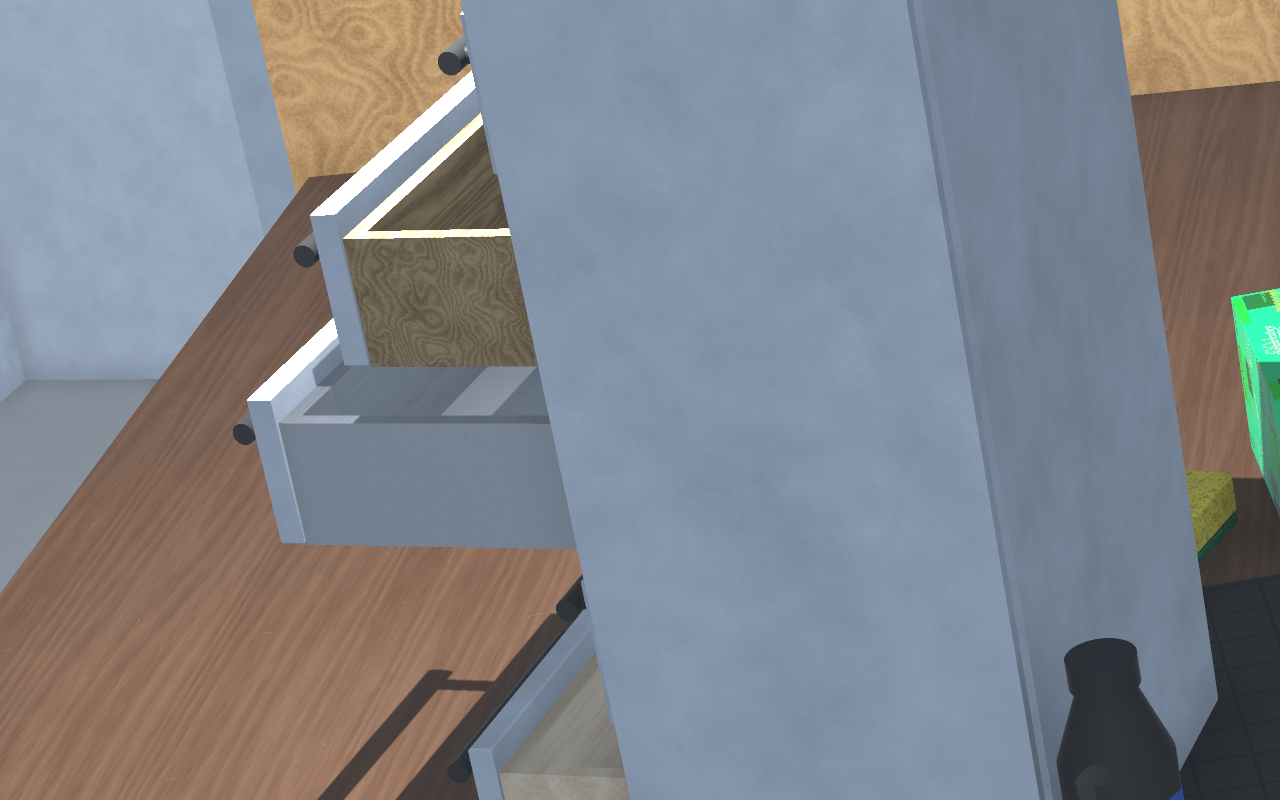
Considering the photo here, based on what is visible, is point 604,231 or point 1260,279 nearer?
point 604,231

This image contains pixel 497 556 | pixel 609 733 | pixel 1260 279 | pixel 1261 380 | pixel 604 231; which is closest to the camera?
pixel 604 231

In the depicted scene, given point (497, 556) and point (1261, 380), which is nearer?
point (1261, 380)

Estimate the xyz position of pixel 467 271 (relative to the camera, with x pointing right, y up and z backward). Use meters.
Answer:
(-0.073, 0.054, -1.727)

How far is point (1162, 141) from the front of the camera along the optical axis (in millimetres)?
2611

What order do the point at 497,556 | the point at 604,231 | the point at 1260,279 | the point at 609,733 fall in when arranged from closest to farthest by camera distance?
1. the point at 604,231
2. the point at 609,733
3. the point at 497,556
4. the point at 1260,279

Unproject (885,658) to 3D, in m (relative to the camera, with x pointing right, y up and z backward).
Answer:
(0.103, -0.108, -1.707)

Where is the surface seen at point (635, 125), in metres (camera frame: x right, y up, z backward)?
(-0.002, 0.110, -1.640)

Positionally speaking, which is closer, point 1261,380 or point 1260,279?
point 1261,380

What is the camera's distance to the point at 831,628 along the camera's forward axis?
171.1 cm

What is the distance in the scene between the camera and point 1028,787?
5.603ft

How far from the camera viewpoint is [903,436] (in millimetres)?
1656

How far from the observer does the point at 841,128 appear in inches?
63.15

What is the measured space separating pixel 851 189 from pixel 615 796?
34.5cm

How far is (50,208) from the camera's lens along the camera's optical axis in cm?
508.6

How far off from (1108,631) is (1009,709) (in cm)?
10.4

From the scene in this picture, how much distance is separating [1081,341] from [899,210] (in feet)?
0.557

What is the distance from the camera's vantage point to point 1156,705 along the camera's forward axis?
1843 mm

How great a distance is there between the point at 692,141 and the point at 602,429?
0.475 ft

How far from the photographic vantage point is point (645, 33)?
161.9cm

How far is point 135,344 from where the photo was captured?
513.0 cm

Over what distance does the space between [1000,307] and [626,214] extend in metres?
0.157

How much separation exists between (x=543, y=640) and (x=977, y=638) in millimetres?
477
